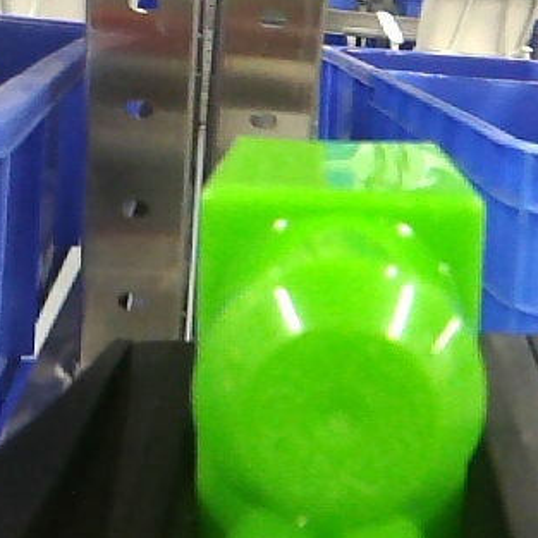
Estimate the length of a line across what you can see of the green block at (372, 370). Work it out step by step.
Actual span ≈ 2.9 cm
Edges: (196, 370), (482, 370)
Span in the image = 482 − 196 = 286 px
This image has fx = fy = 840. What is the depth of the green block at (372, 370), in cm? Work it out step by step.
Depth = focal length × actual span ÷ span in the image = 840 × 2.9 ÷ 286 = 8.5 cm
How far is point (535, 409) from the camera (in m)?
0.087
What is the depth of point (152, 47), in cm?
36.9
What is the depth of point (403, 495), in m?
0.083
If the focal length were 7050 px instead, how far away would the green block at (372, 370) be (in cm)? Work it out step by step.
Depth = focal length × actual span ÷ span in the image = 7050 × 2.9 ÷ 286 = 71.5 cm
